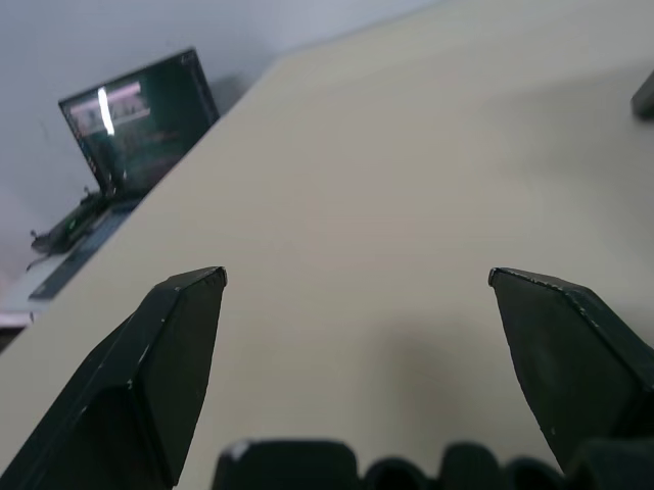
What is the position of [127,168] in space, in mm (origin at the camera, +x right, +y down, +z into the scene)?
(-449, -175, 899)

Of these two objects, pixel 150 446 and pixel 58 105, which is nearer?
pixel 150 446

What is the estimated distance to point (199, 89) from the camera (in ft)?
2.576

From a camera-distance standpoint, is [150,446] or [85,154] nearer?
[150,446]

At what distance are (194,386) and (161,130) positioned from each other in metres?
0.868

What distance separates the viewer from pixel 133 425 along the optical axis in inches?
2.39

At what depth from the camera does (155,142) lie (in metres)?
0.855

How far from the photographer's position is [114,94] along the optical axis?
82.4 centimetres

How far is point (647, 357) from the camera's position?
0.202 ft

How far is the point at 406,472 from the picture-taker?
0.185 ft

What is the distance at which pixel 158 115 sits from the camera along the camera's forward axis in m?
0.826

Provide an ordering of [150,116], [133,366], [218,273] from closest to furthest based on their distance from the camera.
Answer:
1. [133,366]
2. [218,273]
3. [150,116]

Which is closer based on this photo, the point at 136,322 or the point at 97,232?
the point at 136,322

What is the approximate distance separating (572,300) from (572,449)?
27 mm

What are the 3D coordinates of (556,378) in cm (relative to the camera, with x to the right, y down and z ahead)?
(4.3, 2.5, 7.5)

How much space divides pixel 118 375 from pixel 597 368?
76mm

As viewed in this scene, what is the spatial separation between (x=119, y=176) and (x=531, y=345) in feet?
3.259

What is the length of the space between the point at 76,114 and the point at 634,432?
1.042 metres

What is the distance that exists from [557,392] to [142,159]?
0.947 m

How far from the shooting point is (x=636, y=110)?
215 millimetres

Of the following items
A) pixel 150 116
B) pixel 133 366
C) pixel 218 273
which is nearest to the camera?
pixel 133 366

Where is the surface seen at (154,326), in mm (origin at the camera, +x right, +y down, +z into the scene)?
(-29, 13, 67)

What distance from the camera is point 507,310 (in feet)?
0.315
